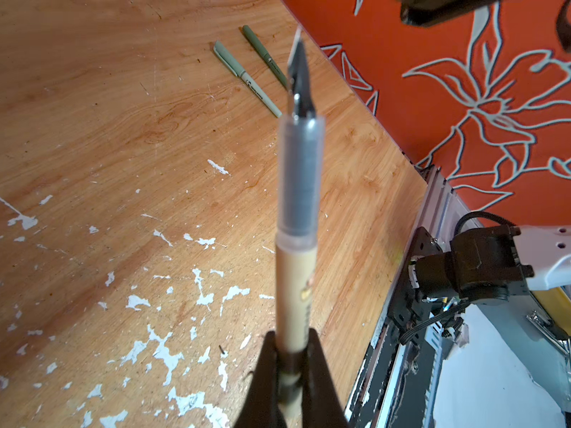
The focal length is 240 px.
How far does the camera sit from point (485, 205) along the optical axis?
589mm

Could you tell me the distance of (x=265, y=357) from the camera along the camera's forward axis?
3.16 inches

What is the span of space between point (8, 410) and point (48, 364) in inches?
1.06

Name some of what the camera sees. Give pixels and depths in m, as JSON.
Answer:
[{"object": "dark green pen", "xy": [264, 55], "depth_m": 0.405}, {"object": "tan pen", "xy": [297, 282], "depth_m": 0.067}, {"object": "pale green pen", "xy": [248, 81], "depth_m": 0.365}]

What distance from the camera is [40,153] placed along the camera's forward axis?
0.218m

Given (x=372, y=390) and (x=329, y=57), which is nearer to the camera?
(x=372, y=390)

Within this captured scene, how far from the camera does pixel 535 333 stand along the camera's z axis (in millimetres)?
562

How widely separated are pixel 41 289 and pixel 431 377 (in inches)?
18.62

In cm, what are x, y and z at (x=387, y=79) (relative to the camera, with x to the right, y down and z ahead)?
(23.8, -29.4, 54.9)

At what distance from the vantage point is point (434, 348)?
38.4 centimetres

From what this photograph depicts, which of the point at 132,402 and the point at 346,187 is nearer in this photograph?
the point at 132,402

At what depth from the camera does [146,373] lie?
207 mm

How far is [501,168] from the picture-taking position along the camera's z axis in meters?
0.526

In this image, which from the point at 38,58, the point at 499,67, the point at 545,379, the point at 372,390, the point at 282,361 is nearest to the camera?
the point at 282,361

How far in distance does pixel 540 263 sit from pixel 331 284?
0.239 m

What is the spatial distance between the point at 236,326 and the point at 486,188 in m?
0.635

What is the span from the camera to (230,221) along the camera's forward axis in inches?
11.29

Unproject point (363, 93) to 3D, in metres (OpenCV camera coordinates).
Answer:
(0.197, -0.284, 0.597)
